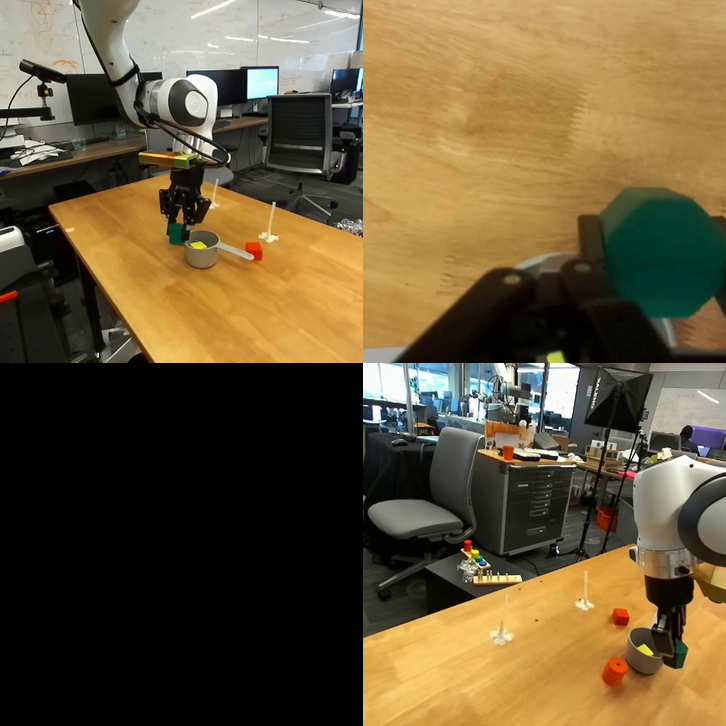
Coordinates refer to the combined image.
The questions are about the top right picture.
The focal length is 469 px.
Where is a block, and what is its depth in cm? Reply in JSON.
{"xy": [666, 259], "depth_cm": 14.0}
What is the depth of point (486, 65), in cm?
25.0
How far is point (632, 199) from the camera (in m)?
0.16
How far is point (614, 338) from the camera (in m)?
0.09
